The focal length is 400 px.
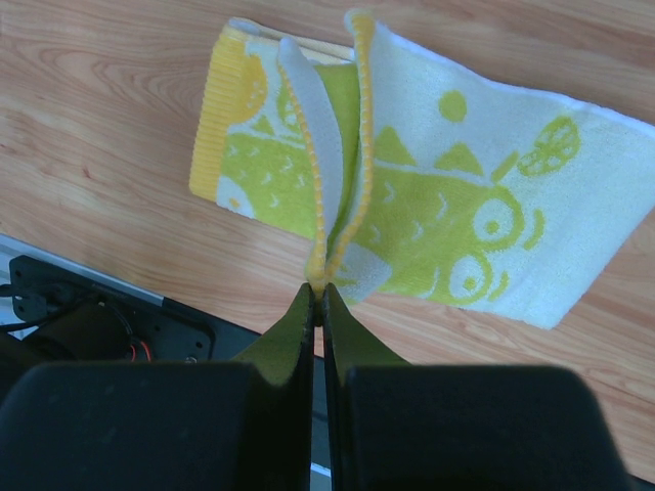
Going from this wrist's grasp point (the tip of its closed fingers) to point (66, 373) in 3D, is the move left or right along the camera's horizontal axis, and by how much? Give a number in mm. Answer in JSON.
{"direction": "left", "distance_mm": 22}

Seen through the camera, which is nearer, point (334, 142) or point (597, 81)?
point (334, 142)

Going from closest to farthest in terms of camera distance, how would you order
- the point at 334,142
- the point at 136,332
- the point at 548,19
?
the point at 334,142
the point at 548,19
the point at 136,332

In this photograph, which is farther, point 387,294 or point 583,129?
point 387,294

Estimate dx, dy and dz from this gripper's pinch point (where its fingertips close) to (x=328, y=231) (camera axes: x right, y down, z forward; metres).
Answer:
(0.003, -0.025, 0.002)

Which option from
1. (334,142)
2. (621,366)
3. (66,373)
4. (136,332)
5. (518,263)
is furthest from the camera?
(136,332)

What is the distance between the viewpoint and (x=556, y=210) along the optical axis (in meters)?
0.226

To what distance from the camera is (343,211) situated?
0.517 feet

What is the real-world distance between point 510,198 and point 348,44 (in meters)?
0.131

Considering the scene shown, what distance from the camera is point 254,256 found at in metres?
0.303

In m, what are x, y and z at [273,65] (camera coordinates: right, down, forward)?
(-0.030, -0.107, 0.236)

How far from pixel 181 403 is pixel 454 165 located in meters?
0.217

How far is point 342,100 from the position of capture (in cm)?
15.4

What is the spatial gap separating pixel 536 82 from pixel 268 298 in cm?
23.1

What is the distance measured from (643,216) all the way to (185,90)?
291mm

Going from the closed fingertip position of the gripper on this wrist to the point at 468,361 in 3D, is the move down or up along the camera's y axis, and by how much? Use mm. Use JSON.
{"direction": "down", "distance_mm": 69}

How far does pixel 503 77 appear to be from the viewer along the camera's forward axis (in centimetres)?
22.1

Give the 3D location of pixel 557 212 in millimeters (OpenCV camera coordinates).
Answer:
(135, -18, 227)

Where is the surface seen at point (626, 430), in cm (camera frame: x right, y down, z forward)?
(22.3, 13.7, 28.8)

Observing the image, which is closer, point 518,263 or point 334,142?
point 334,142

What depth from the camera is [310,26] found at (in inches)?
9.17

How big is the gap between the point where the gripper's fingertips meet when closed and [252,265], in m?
0.167

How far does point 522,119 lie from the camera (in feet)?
0.698

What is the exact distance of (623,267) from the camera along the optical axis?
0.245m

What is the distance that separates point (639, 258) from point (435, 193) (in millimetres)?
136

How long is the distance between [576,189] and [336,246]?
0.156 meters

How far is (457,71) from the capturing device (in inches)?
8.17
